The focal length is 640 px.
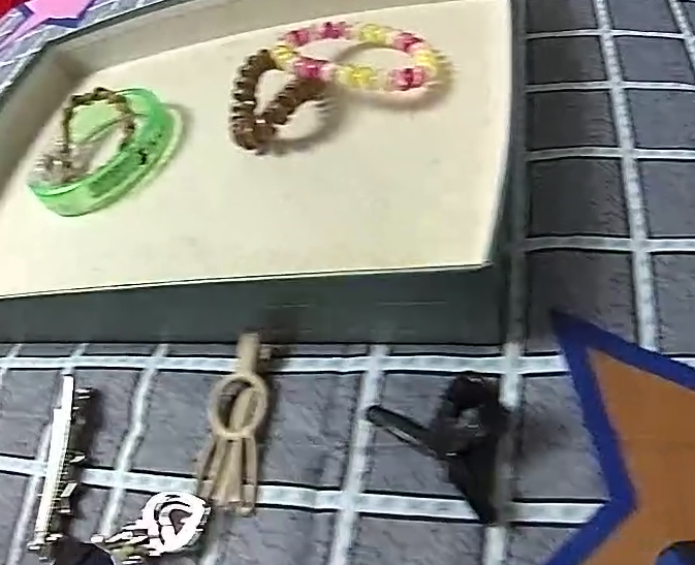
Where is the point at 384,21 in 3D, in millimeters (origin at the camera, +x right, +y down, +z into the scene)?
(17, -135, 307)

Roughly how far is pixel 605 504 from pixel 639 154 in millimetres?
129

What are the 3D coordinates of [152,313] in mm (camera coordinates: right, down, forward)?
(-62, 9, 196)

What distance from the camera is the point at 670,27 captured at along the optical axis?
25.4 centimetres

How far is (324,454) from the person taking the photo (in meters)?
0.17

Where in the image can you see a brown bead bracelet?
(279, 111)

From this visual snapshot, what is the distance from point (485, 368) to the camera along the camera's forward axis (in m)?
0.17

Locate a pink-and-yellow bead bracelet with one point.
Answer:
[369, 62]

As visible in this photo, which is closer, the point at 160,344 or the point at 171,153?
the point at 160,344

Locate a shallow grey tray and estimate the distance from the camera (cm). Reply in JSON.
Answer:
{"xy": [214, 315], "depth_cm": 19.1}

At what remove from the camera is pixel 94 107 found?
1.044ft

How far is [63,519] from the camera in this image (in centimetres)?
18.4

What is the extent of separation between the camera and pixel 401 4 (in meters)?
0.31

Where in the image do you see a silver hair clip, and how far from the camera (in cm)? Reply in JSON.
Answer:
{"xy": [64, 470], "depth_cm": 19.1}

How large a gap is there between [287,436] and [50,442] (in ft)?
0.31

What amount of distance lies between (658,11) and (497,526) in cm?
25.5

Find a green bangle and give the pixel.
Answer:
(111, 150)

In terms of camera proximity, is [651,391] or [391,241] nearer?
[651,391]

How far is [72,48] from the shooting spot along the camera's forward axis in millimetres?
368

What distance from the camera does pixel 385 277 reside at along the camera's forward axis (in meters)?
0.16

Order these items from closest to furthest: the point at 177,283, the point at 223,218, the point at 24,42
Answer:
the point at 177,283, the point at 223,218, the point at 24,42

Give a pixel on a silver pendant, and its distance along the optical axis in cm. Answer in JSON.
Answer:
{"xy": [174, 523], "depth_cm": 17.1}

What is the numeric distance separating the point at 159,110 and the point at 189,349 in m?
0.14
